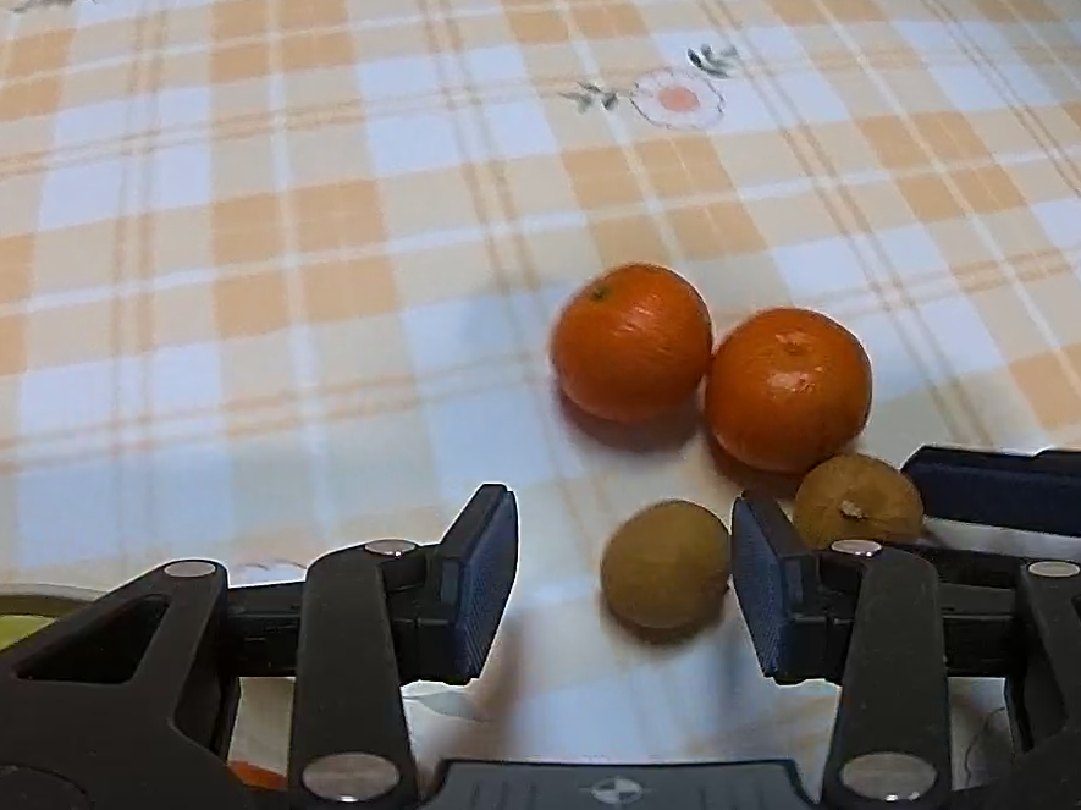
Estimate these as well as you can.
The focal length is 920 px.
Report the point-to-point distance between the small brown fruit near x=662, y=571 and the tangerine near x=635, y=339.
1: 102 mm 2: 51 mm 3: 205 mm 4: 25 mm
2
What's the depth to the tangerine near x=635, y=339?
1: 134 mm 2: 199 mm
2
width of the tangerine near x=635, y=339?
1: 54 mm 2: 37 mm
2
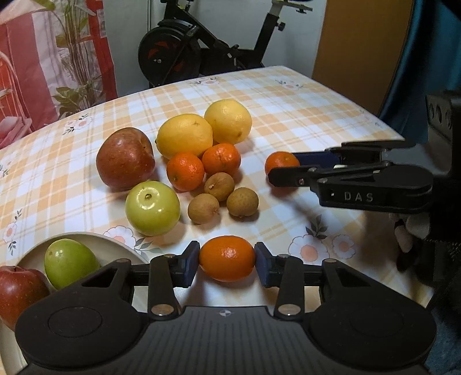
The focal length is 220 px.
Report the point-to-point distance between the green apple near x=152, y=207 and the exercise bike near x=170, y=52.
1: 1279 mm 2: 2374 mm
1
What's the depth to the green apple near x=152, y=207?
1: 265 mm 2: 434 mm 3: 162 mm 4: 99 mm
3
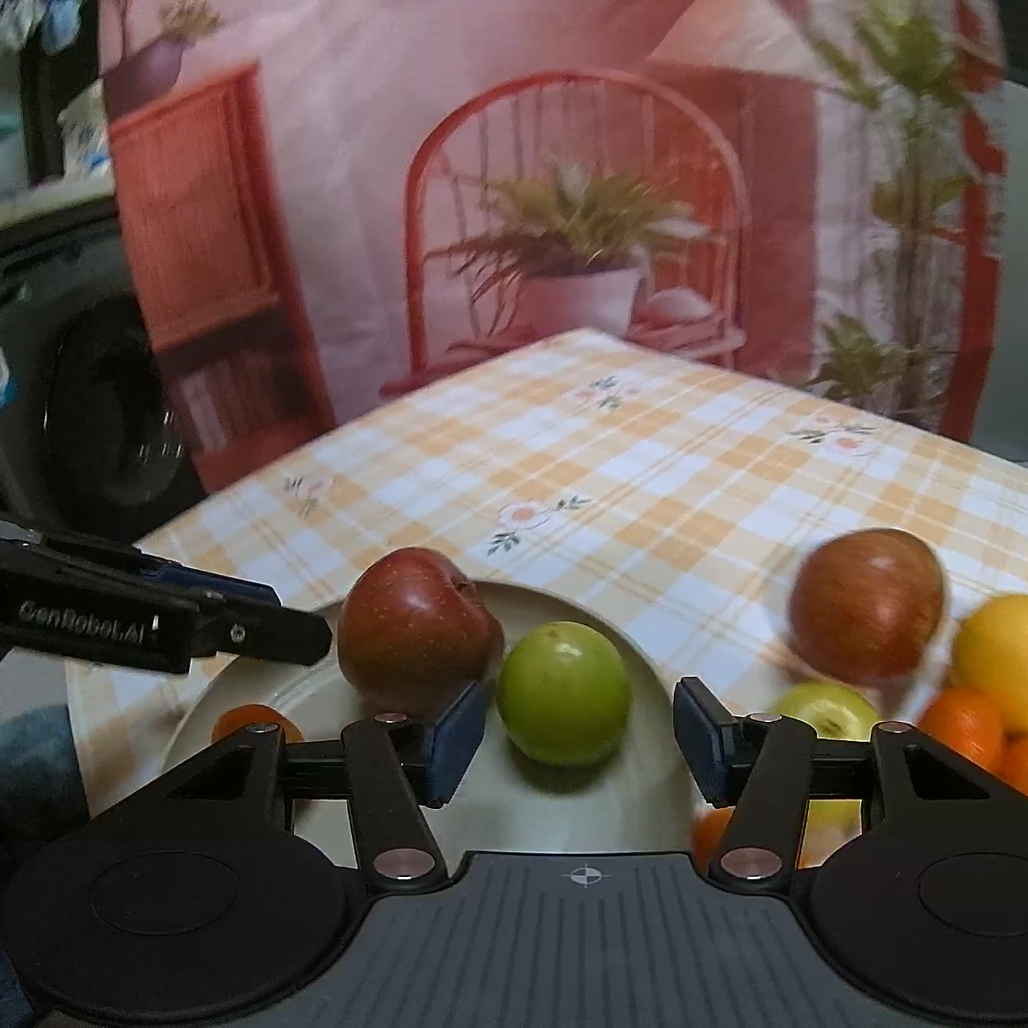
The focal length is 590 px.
Report the point-to-point distance between the red apple near x=418, y=633 and the plate near x=629, y=804.
1: 90 mm 2: 170 mm 3: 48 mm
1
What's the depth to the red apple near x=418, y=633?
1: 407 mm 2: 189 mm 3: 875 mm 4: 88 mm
2
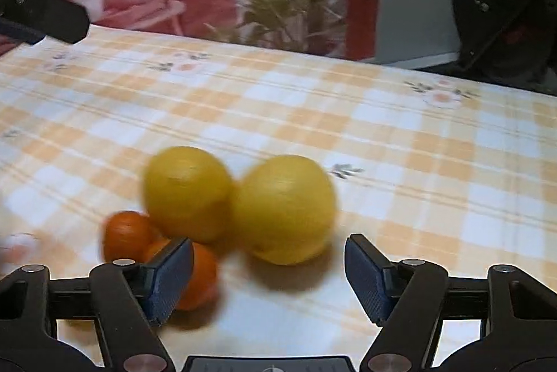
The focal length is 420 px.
Report the point-to-point distance between the yellow lemon near x=285, y=202 and the exercise bike near x=530, y=23.
1: 1134 mm 2: 3848 mm 3: 615 mm 4: 2089 mm
1
What's the depth to the yellow lemon near x=285, y=202?
1: 110 mm 2: 363 mm 3: 199 mm 4: 60 mm
3
